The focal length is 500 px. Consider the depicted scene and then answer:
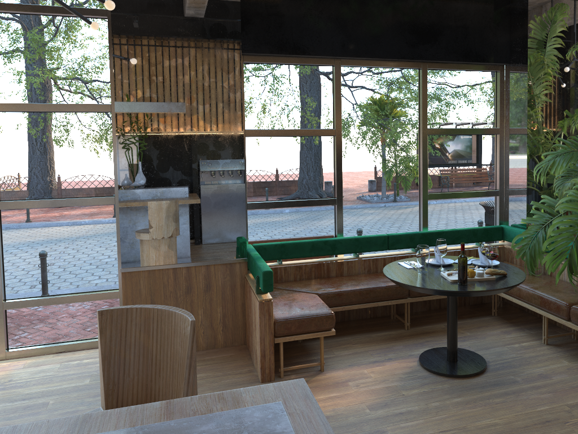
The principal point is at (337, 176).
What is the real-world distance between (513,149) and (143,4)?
395cm

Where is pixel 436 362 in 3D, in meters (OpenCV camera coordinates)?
(0.80, 1.48, 3.99)

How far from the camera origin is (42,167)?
4.30 meters

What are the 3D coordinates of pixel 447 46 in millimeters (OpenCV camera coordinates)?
(1167, -1375, 5274)

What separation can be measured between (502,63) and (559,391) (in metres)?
3.39

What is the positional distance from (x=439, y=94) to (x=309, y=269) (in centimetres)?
233

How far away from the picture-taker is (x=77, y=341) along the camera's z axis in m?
4.45

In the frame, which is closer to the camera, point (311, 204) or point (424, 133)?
point (311, 204)

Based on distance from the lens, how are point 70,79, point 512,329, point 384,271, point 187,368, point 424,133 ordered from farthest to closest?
point 424,133 → point 512,329 → point 70,79 → point 384,271 → point 187,368

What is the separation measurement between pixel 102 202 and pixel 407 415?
3077mm

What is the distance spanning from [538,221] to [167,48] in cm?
378

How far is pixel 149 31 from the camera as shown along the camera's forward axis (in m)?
4.10

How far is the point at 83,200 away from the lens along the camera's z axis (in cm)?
436

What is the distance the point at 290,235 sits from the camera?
16.4 feet

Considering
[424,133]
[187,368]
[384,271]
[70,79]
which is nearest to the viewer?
[187,368]

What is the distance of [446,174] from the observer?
18.1ft

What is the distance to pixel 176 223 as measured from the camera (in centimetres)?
424

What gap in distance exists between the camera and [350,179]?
5.17m

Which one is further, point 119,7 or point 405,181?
point 405,181

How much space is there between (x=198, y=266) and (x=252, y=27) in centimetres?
221

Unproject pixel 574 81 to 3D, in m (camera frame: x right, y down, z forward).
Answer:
(2.58, -1.03, 5.44)

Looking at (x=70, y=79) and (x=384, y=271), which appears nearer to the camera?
(x=384, y=271)

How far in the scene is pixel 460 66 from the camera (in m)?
5.43
